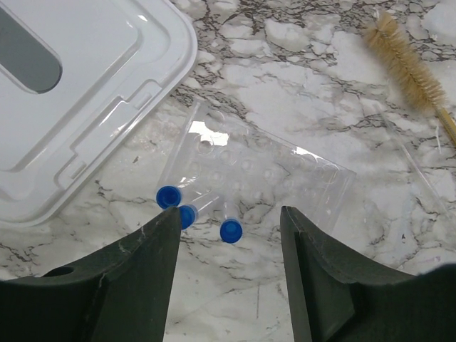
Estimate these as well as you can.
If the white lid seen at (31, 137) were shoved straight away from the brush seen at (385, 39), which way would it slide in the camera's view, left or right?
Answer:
left
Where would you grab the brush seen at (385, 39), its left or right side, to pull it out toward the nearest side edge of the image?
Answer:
right
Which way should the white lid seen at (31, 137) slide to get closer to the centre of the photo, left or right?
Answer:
right
